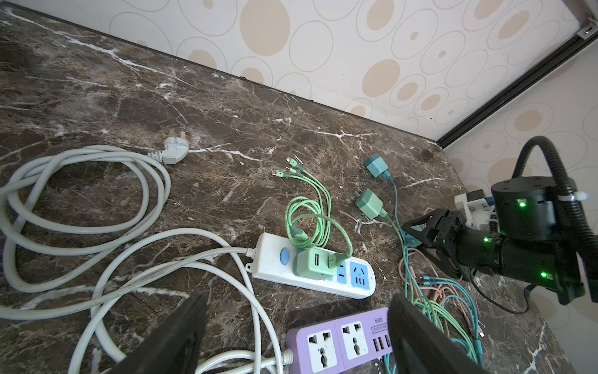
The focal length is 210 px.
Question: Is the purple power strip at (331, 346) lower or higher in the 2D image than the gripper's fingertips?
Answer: lower

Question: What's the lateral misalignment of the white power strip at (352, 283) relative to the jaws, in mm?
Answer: 84 mm right

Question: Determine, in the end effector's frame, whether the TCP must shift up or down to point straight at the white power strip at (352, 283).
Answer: down

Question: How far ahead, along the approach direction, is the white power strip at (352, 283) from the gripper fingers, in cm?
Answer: ~15.1 cm

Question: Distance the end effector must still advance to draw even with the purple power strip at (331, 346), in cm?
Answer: ~8.2 cm

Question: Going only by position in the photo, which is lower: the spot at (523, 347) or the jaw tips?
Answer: the spot at (523, 347)

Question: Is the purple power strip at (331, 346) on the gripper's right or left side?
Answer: right

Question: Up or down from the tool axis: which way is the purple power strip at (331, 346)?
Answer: down

